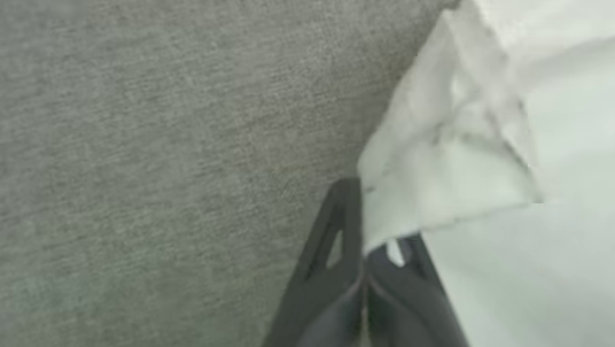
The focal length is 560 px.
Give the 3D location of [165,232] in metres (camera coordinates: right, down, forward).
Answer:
(-0.033, 0.014, 0.134)

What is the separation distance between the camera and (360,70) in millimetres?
144

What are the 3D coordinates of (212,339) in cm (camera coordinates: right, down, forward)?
(-2.2, 3.8, 13.1)

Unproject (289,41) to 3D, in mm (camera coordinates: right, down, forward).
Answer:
(-5, -34, 143)

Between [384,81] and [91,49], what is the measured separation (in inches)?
2.89

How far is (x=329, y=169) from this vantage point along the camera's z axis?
0.455ft

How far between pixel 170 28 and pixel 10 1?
0.129ft

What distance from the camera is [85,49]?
0.457 ft

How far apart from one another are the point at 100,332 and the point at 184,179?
39 millimetres

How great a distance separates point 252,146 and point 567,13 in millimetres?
88

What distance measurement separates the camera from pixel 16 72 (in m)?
0.137

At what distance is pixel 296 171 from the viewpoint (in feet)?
0.453

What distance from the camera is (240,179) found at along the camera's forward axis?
137 millimetres

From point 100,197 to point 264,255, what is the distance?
4.1 cm

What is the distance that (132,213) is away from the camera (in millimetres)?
134

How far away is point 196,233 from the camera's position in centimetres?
13.4

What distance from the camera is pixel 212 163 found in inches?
5.39
